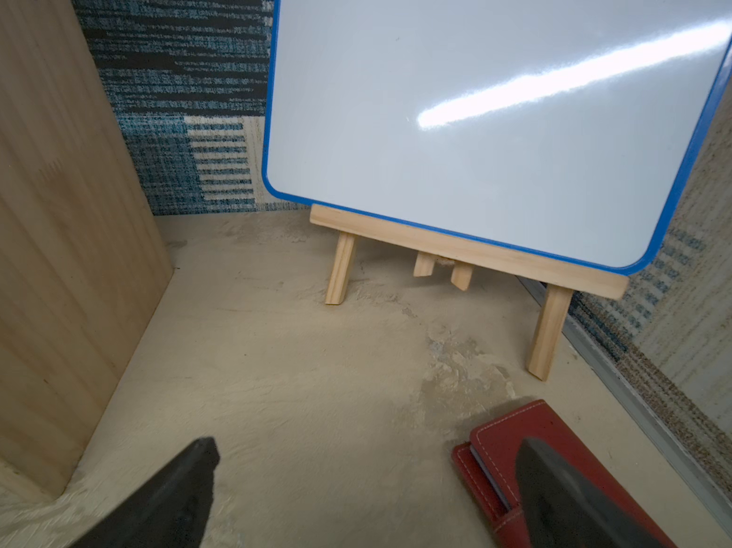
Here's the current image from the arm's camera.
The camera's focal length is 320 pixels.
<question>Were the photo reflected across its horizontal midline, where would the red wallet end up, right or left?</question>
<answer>Right.</answer>
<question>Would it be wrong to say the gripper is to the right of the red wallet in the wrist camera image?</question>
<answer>Yes.</answer>
